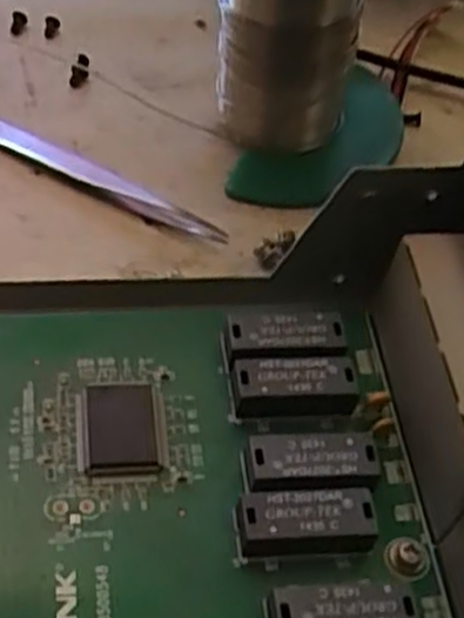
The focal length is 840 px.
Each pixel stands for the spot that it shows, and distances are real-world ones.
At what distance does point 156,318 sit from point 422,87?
0.421 feet

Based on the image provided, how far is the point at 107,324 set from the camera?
0.622ft

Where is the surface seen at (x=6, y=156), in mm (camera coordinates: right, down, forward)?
(-61, -41, 231)

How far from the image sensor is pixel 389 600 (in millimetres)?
146

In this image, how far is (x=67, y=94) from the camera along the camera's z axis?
251 mm

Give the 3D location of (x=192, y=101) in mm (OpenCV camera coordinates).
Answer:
(-12, -60, 258)

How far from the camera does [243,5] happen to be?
0.710 feet

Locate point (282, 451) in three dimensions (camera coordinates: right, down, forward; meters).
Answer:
(0.010, 0.028, 0.162)

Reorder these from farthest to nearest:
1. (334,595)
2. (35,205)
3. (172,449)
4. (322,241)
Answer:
(35,205)
(322,241)
(172,449)
(334,595)

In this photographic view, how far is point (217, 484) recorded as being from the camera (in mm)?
165

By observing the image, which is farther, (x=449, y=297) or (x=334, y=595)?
(x=449, y=297)

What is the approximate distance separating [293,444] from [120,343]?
0.047 meters

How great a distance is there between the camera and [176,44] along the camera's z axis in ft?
0.893

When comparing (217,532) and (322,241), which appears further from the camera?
(322,241)

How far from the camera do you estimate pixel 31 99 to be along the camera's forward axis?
0.249 meters

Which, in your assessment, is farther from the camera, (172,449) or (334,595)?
(172,449)

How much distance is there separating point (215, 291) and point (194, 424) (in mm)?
37

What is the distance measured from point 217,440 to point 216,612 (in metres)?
0.037

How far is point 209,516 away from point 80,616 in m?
0.032

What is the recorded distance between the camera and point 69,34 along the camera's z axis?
269mm

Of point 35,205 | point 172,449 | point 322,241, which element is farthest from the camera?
point 35,205

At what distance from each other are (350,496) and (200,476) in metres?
0.030

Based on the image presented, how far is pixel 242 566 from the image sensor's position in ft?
0.510
